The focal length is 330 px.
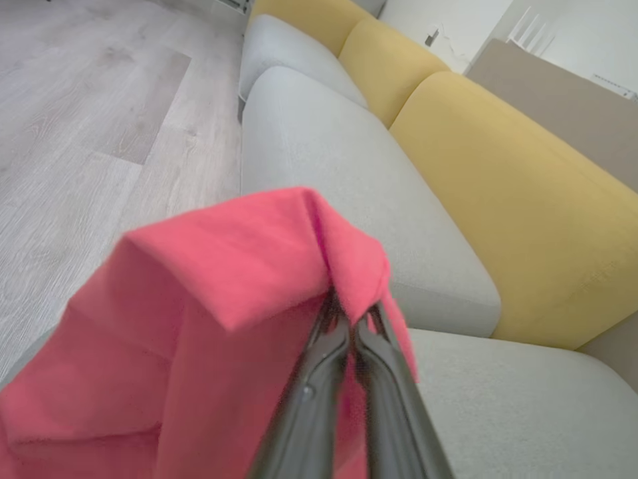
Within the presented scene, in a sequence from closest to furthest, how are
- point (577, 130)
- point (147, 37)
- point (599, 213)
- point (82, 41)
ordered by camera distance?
1. point (599, 213)
2. point (577, 130)
3. point (82, 41)
4. point (147, 37)

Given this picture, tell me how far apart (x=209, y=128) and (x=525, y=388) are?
1.392 meters

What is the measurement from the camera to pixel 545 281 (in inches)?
27.61

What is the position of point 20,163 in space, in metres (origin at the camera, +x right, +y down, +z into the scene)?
(-0.723, -0.185, 0.852)

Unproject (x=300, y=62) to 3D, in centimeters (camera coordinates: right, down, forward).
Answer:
(-7.8, -78.6, 148.5)

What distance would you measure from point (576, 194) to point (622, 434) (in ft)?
1.578

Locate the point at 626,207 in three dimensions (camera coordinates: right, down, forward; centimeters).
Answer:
(64.0, -6.7, 62.9)

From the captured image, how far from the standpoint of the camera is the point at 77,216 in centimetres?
81.5

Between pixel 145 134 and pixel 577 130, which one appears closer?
pixel 577 130

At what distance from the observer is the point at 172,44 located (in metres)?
1.948

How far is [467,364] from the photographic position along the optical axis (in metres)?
0.476

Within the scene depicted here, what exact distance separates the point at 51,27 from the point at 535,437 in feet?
6.814

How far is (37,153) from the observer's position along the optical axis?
2.957ft

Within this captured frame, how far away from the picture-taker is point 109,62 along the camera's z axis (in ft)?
4.741

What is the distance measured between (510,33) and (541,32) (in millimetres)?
168

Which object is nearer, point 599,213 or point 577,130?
point 599,213

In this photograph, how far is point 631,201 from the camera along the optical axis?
63.9cm

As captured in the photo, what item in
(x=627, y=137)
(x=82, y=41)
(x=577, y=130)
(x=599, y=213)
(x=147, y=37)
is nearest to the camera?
(x=599, y=213)

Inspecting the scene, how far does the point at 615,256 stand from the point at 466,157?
1.759 ft

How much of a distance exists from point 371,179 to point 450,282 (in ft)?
1.040

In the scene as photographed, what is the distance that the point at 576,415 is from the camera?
497 mm

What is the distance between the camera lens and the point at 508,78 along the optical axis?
4.314 feet

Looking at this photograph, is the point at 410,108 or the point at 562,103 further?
the point at 410,108
